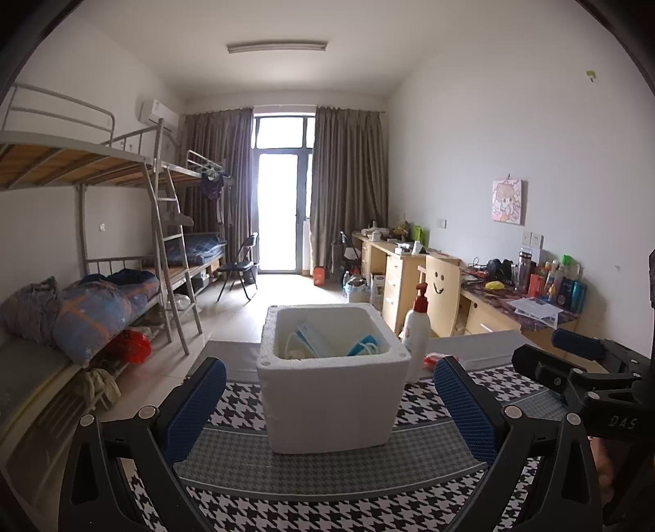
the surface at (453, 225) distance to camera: 2.0 meters
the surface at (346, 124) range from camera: 3.3 meters
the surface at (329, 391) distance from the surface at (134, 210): 3.3 meters
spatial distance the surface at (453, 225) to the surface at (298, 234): 2.5 meters
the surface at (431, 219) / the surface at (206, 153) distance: 3.3 meters
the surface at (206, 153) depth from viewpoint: 3.2 meters
